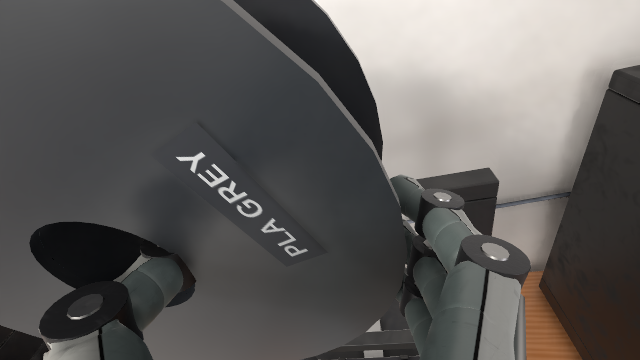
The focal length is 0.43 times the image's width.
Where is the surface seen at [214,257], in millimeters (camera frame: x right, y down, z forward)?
(-34, 25, 92)

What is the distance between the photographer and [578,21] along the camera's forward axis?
0.379m

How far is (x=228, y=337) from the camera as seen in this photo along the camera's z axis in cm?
13.4

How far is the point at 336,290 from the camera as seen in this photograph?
0.333 ft

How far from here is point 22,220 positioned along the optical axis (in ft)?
0.276

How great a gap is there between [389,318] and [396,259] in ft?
2.058

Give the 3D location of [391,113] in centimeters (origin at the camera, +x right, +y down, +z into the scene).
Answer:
(12.0, -11.2, 47.6)

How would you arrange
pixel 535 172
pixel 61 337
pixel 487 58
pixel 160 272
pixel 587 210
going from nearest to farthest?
pixel 61 337 < pixel 160 272 < pixel 487 58 < pixel 587 210 < pixel 535 172

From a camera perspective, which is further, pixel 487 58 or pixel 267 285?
pixel 487 58

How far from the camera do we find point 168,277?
3.42 inches

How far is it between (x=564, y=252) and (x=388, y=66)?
47.6cm

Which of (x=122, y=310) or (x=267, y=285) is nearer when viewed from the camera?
(x=122, y=310)

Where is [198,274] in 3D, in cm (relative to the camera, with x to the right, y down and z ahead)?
(-4.2, 3.3, 9.9)

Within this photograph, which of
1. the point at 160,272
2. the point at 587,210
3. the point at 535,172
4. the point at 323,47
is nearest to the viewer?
the point at 160,272

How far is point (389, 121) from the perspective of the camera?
485 millimetres

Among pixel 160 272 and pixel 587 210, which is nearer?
pixel 160 272

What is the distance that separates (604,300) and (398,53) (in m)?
0.501

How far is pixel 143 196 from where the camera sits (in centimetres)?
7.5

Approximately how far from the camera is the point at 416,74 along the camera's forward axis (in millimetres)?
435

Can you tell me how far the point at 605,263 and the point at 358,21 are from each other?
514 mm

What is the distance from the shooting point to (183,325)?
12.8 cm

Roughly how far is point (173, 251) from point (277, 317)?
0.053 metres

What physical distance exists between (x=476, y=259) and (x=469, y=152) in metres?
0.511
